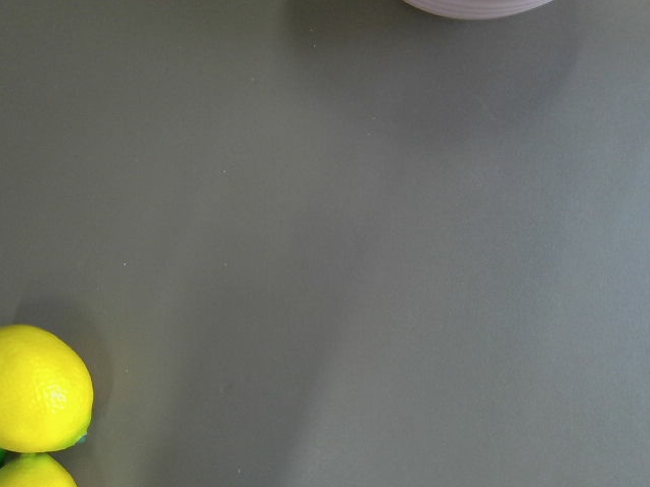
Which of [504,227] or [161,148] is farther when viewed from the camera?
[161,148]

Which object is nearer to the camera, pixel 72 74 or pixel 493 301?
pixel 493 301

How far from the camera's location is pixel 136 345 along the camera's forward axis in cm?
32.7

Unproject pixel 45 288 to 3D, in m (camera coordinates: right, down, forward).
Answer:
(-0.197, 0.032, 0.334)

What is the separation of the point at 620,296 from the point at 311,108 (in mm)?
239

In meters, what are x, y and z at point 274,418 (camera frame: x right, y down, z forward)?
(-0.034, 0.117, 0.318)

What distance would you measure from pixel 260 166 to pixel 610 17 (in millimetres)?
258

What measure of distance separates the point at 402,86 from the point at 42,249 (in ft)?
0.91

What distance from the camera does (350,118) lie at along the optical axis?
0.32m

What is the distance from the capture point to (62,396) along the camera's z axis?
285 millimetres

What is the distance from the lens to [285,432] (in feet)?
1.04

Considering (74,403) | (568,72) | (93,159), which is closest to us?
(74,403)

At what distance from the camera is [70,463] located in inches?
12.81

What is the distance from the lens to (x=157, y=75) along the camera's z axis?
336mm

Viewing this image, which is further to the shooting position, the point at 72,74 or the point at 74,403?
the point at 72,74

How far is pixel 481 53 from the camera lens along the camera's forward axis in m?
0.32

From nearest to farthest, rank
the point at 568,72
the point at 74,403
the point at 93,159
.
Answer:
the point at 74,403 → the point at 568,72 → the point at 93,159

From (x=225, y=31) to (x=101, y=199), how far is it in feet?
0.49

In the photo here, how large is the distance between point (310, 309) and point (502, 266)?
13.1cm

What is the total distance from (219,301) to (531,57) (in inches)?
10.60

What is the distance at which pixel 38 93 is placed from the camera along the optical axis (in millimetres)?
342

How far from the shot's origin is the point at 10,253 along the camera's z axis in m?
0.34

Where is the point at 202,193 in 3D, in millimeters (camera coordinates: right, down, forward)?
(-85, -35, 329)
